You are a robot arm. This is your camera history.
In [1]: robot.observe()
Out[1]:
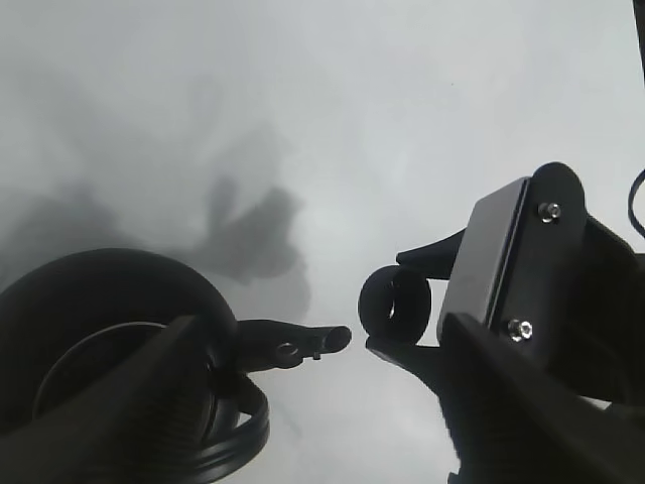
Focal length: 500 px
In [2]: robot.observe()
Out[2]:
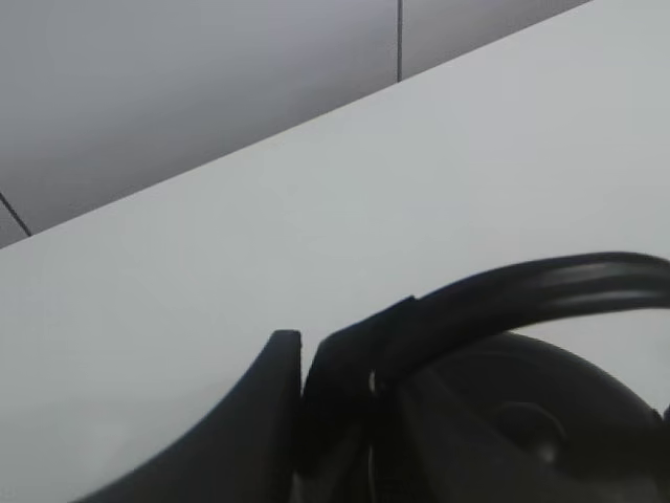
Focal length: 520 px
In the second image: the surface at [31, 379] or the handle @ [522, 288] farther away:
The surface at [31, 379].
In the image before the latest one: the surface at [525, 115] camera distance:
0.509 m.
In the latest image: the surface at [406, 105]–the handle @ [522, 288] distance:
0.408 m.
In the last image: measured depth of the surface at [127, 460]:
0.285 m.
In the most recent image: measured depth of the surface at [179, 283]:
0.365 m.
